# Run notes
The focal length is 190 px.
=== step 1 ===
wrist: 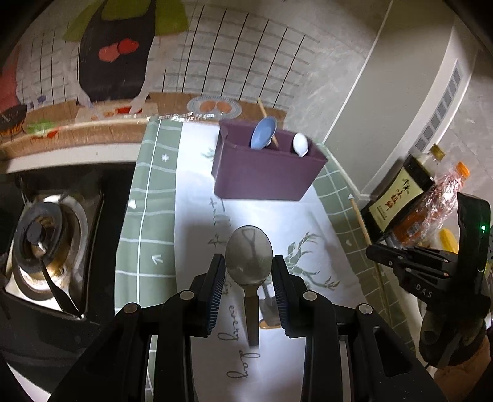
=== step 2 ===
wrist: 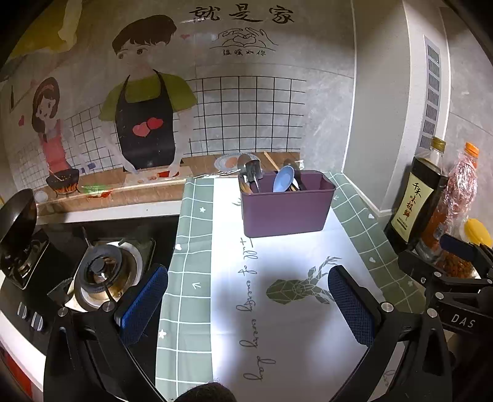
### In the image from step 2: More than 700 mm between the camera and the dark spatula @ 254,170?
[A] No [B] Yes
A

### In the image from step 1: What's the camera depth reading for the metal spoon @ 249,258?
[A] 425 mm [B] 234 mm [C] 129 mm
C

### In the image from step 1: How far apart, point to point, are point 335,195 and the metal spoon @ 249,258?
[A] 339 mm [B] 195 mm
A

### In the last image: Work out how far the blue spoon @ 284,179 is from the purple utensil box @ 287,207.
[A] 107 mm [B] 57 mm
B

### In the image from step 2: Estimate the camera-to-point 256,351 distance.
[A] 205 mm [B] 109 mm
A

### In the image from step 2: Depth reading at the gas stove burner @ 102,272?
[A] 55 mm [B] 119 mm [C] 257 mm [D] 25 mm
C

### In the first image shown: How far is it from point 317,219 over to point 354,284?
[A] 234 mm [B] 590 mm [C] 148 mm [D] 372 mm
C

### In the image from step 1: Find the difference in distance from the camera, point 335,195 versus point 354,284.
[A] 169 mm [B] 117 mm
B

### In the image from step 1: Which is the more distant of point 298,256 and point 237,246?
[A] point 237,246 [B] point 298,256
B

